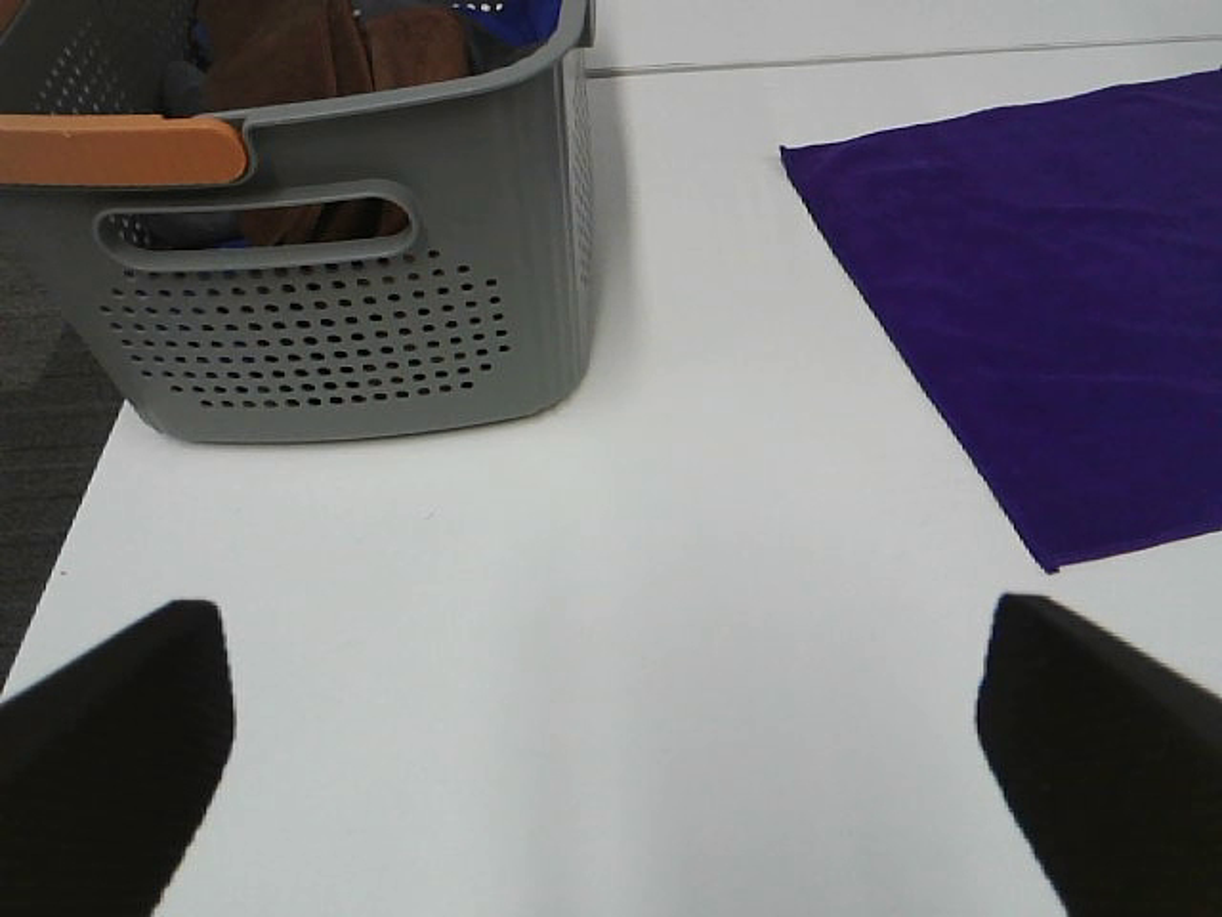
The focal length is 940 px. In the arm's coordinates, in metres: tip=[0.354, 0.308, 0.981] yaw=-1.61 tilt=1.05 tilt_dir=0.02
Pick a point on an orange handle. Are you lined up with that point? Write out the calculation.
Orange handle: at (115, 151)
Going straight down, the gripper lands: below the picture
Offset right in the picture ~ -0.168 m
Offset up in the picture ~ 0.214 m
Picture right, in the arm's axes = (cos(yaw), sin(yaw)) = (cos(-1.61), sin(-1.61)) = (-0.039, -0.999)
Picture up, in the arm's axes = (-sin(yaw), cos(yaw)) = (0.999, -0.039)
Move = offset right * picture right + offset up * picture up = -0.168 * (-0.039, -0.999) + 0.214 * (0.999, -0.039) = (0.220, 0.159) m
New position = tip + move = (0.354, 0.308) + (0.220, 0.159) = (0.574, 0.467) m
Distance to move = sqrt(0.220**2 + 0.159**2) = 0.271 m
Lined up (within 0.02 m)? 0.271 >= 0.02, so no
